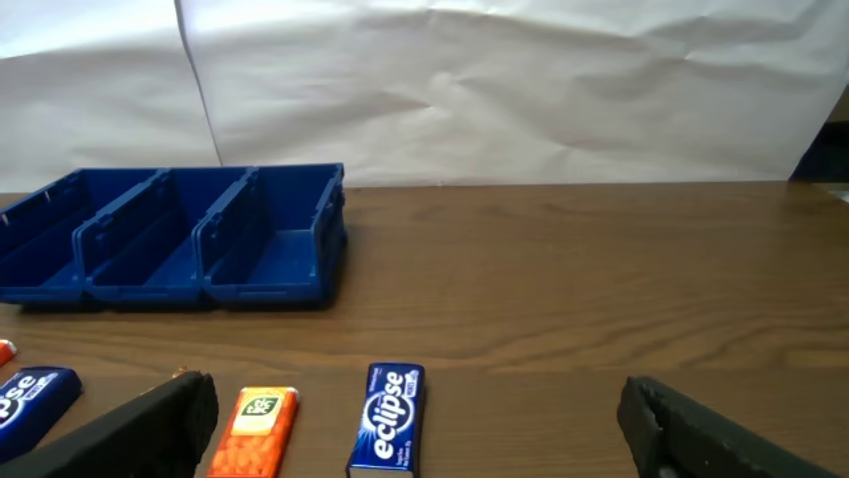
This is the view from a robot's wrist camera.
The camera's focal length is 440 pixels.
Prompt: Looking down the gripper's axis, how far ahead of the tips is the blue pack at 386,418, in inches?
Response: approx. 4 inches

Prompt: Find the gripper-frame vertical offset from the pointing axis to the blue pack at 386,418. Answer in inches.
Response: down by 6 inches

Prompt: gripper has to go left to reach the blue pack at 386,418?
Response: yes

